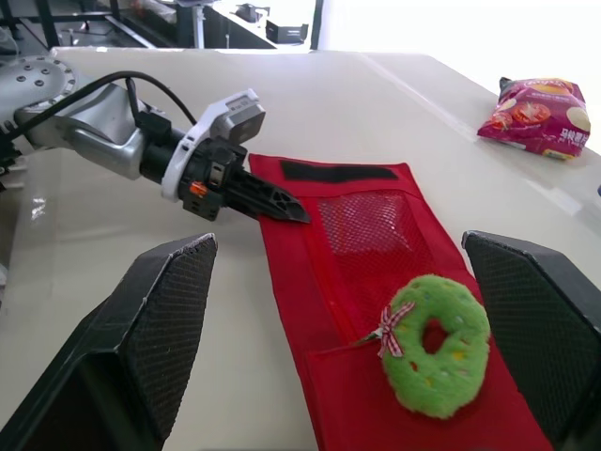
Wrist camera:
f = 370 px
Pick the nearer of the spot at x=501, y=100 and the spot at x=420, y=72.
spot at x=501, y=100

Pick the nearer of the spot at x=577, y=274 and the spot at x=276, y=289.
spot at x=577, y=274

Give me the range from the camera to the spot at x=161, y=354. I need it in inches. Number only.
2.7

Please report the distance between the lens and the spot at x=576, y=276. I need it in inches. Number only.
2.7

